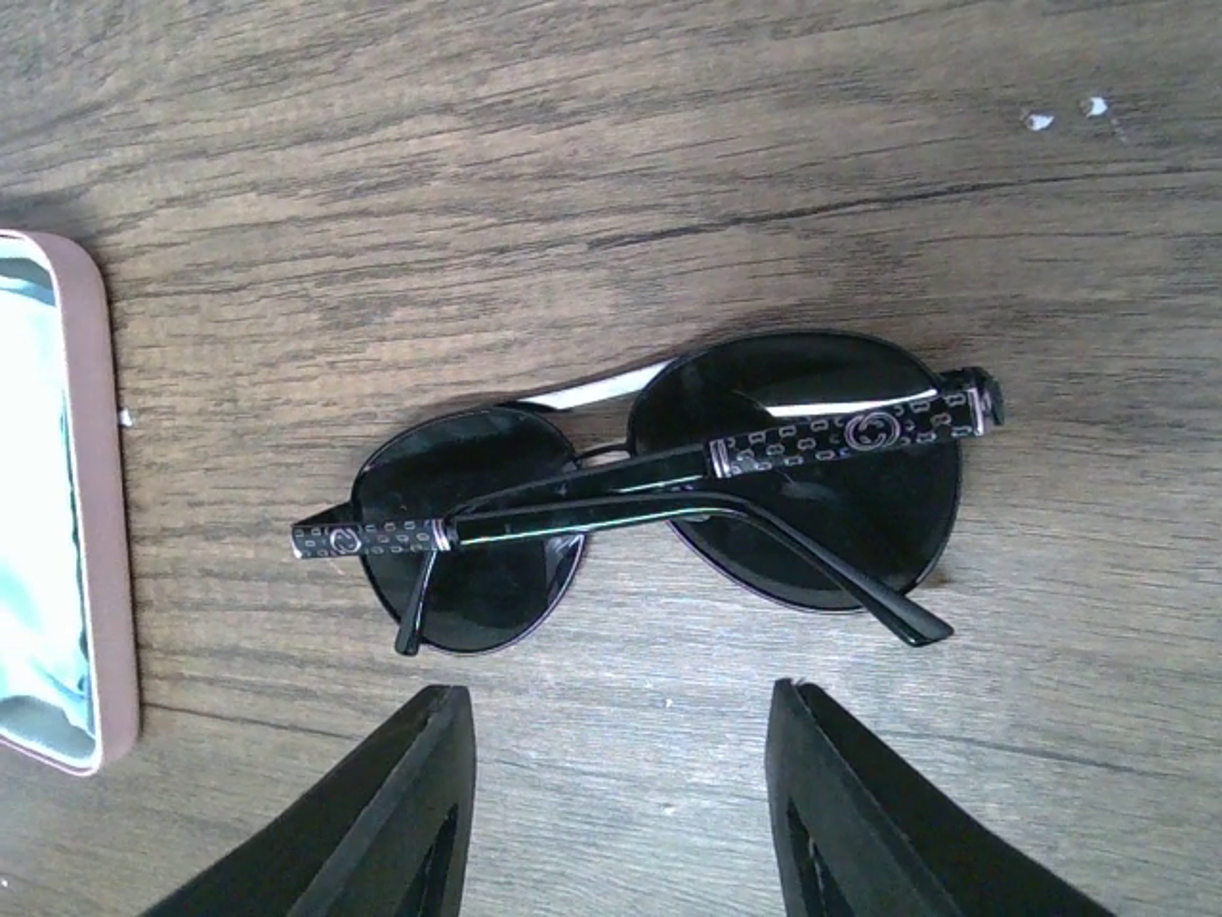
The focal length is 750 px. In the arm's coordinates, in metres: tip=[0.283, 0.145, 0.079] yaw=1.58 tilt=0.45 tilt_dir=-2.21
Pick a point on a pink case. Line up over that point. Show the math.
Pink case: pixel (79, 287)
Spot straight below the gripper: (729, 577)
Gap right in the picture: about -0.174 m
Gap up in the picture: about 0.062 m
Picture right, in the arm's axes = (cos(yaw), sin(yaw)) = (cos(1.58), sin(1.58)) = (-0.009, 1.000)
Picture up, in the arm's axes = (-sin(yaw), cos(yaw)) = (-1.000, -0.009)
Move = gap right * picture right + gap up * picture up = -0.174 * (-0.009, 1.000) + 0.062 * (-1.000, -0.009) = (-0.060, -0.175) m
Target = tip + move = (0.283, 0.145) + (-0.060, -0.175) = (0.223, -0.030) m
Distance to move = sqrt((-0.060)^2 + (-0.175)^2) = 0.185 m
Lined up to begin with (within 0.02 m)? 0.185 >= 0.02, so no
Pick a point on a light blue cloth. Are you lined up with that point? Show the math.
Light blue cloth: pixel (44, 660)
Spot straight below the gripper: (729, 577)
Gap right in the picture: about -0.233 m
Gap up in the picture: about -0.059 m
Picture right, in the arm's axes = (cos(yaw), sin(yaw)) = (cos(1.58), sin(1.58)) = (-0.009, 1.000)
Picture up, in the arm's axes = (-sin(yaw), cos(yaw)) = (-1.000, -0.009)
Move = gap right * picture right + gap up * picture up = -0.233 * (-0.009, 1.000) + (-0.059) * (-1.000, -0.009) = (0.061, -0.232) m
Target = tip + move = (0.283, 0.145) + (0.061, -0.232) = (0.344, -0.087) m
Distance to move = sqrt(0.061^2 + (-0.232)^2) = 0.240 m
Lined up (within 0.02 m)? 0.240 >= 0.02, so no
